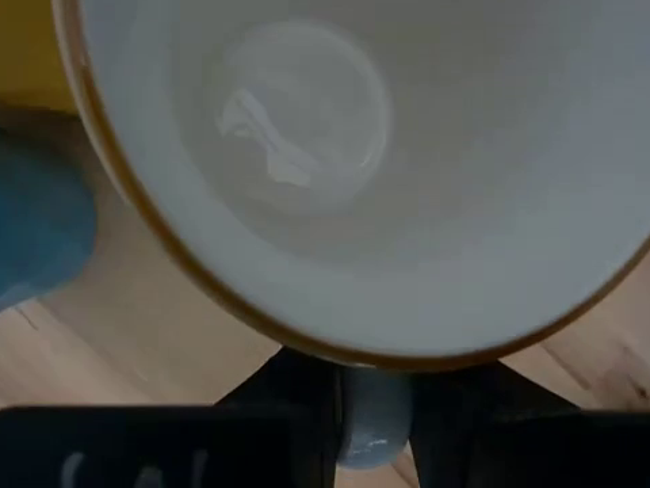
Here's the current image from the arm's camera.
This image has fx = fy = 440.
Give me the range from the camera to the point at [31, 267]. (in inches) Round it. Tell me briefly.
Answer:
The point at [31, 267] lies at roughly 6 in from the camera.
In this picture, how far from the camera is the point at [431, 395], in inches? Round it. Tell me briefly.
Answer:
In this image, the depth of the point at [431, 395] is roughly 3 in.
I'm checking: the point at [182, 308] further than 20 in from the camera?
Answer:
no
